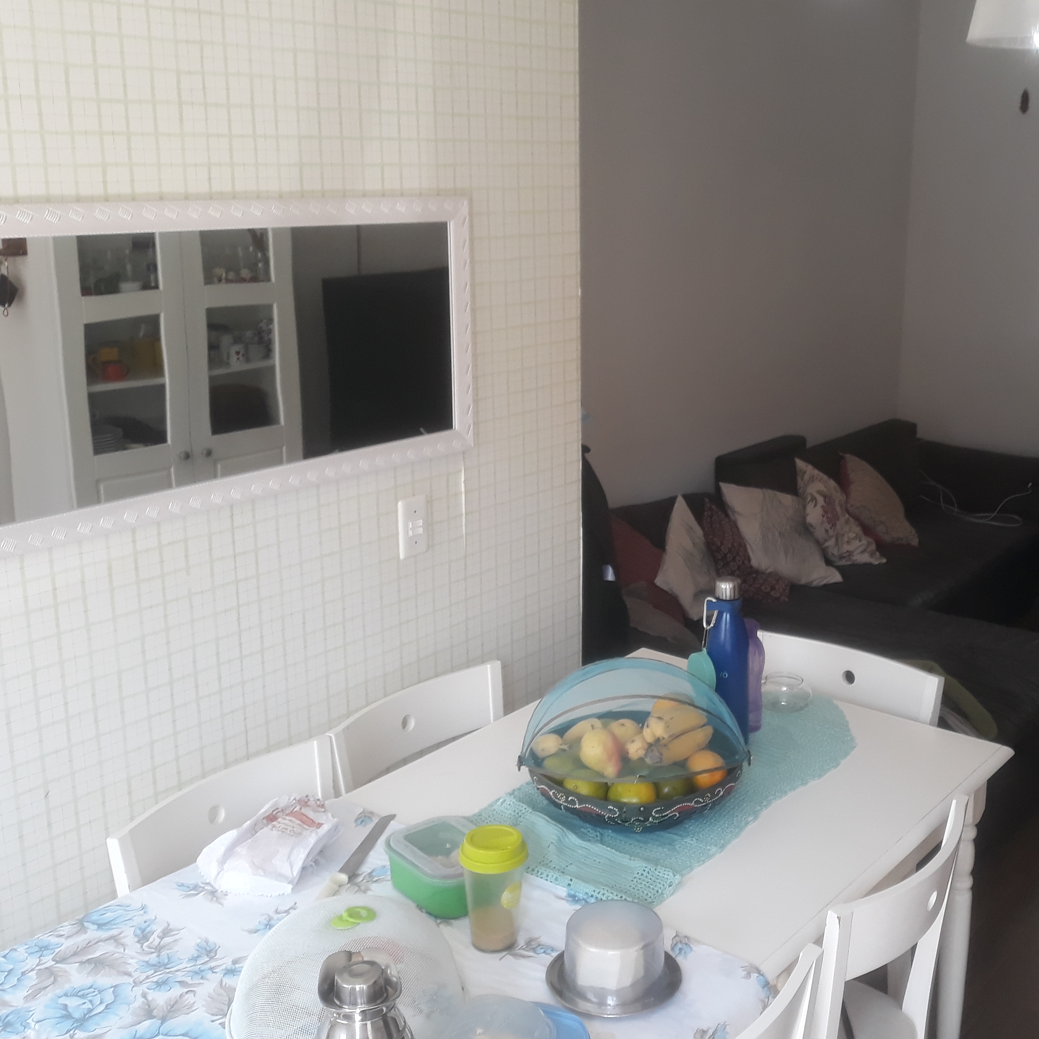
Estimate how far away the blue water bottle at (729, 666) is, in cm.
242.6
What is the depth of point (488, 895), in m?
1.735
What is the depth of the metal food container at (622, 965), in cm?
167.9
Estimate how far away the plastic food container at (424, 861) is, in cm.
191.2
